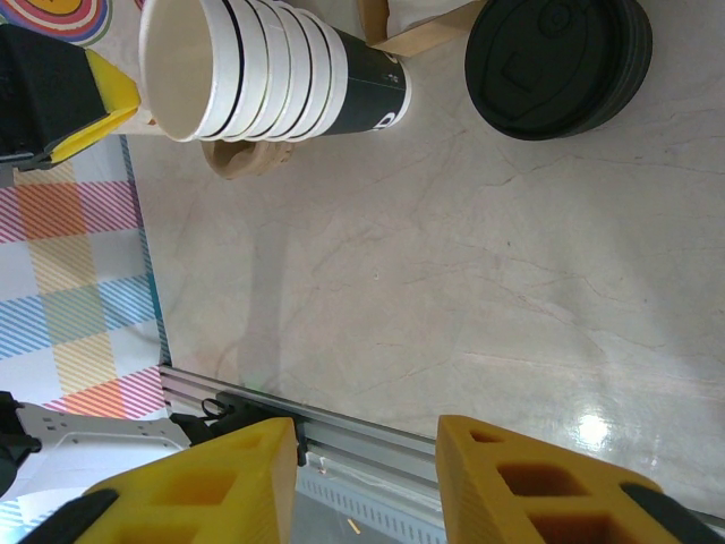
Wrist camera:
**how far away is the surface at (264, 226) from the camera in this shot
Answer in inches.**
21.6 inches

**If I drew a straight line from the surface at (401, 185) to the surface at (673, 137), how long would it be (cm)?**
20.4 centimetres

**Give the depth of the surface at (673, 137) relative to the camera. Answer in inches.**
10.5 inches

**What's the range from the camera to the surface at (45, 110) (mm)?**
223 millimetres

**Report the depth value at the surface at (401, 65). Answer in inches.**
14.5 inches

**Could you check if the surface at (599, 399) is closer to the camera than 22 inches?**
yep

